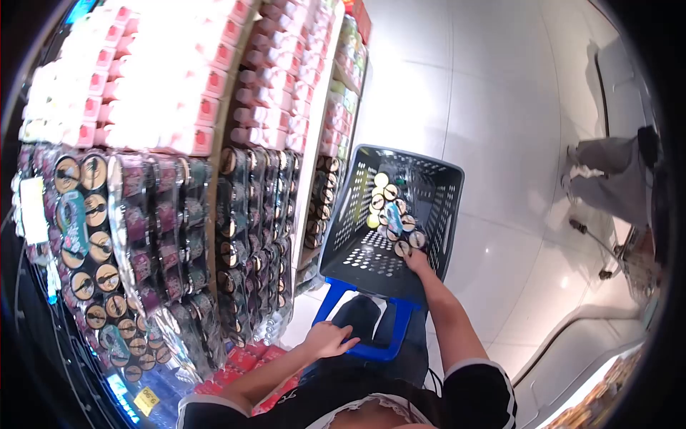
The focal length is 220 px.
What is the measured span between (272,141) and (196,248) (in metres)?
0.35

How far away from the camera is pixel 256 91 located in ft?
1.63

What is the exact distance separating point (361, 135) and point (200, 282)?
107.2 cm

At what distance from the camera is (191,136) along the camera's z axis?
1.046 feet

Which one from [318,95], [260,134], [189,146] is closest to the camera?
[189,146]

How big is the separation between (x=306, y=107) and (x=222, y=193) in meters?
0.41

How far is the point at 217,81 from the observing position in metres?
0.32

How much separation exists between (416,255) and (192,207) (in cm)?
60.4

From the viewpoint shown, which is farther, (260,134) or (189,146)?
(260,134)

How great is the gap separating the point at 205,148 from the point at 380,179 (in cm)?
77.8

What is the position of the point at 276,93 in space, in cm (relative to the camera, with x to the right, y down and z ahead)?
(-16.1, -33.8, 54.5)

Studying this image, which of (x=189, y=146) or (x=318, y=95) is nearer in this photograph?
(x=189, y=146)

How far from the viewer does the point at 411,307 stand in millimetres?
564

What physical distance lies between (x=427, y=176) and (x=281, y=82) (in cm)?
80.0

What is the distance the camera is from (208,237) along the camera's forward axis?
0.42m

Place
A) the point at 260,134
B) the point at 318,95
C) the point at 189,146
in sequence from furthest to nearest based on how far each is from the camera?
the point at 318,95
the point at 260,134
the point at 189,146

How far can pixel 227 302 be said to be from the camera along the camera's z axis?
539 mm

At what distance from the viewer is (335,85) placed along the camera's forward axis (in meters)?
0.83

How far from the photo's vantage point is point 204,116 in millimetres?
334

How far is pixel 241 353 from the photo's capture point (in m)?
1.41

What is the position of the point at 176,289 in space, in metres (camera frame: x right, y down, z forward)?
(-0.319, 0.156, 0.343)

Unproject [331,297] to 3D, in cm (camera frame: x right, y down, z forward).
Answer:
(-0.5, 23.7, 58.5)
